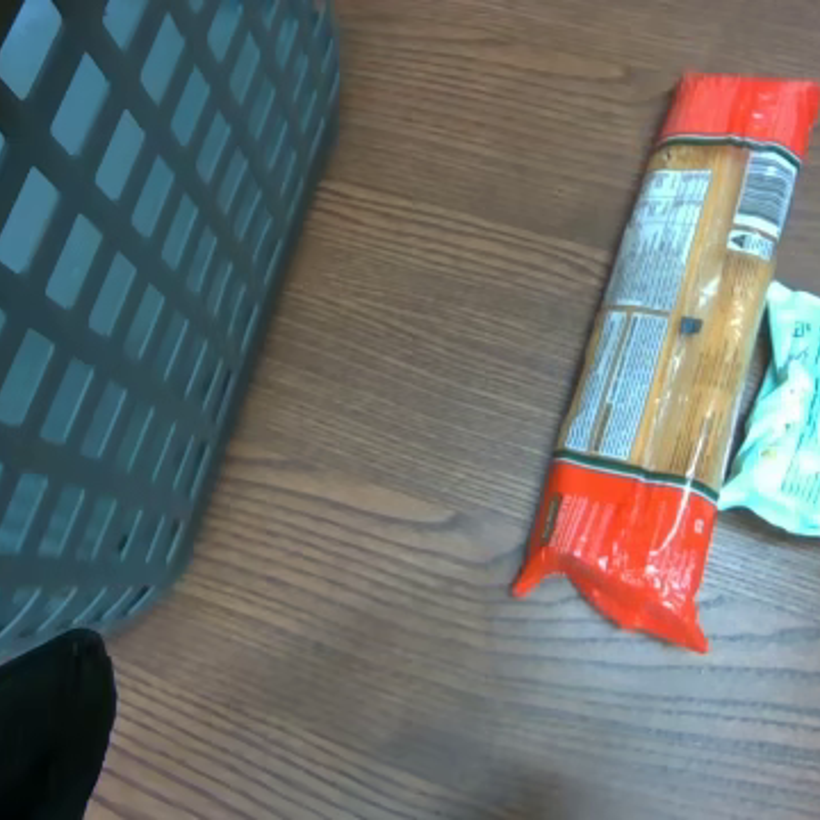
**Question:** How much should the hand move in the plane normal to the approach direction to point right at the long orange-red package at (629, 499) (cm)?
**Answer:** In the end effector's frame, pointing the fingers straight at the long orange-red package at (629, 499) calls for a shift of 6.3 centimeters to the right and 10.8 centimeters down.

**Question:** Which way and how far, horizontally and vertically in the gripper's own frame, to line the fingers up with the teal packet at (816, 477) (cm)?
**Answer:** To line the gripper up with the teal packet at (816, 477) in its own frame, it should move 14.8 centimeters to the right and 10.1 centimeters down.

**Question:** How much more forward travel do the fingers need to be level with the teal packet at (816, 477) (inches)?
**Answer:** Still 8.5 inches.

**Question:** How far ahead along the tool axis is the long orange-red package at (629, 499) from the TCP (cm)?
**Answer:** Close to 20.8 centimeters.

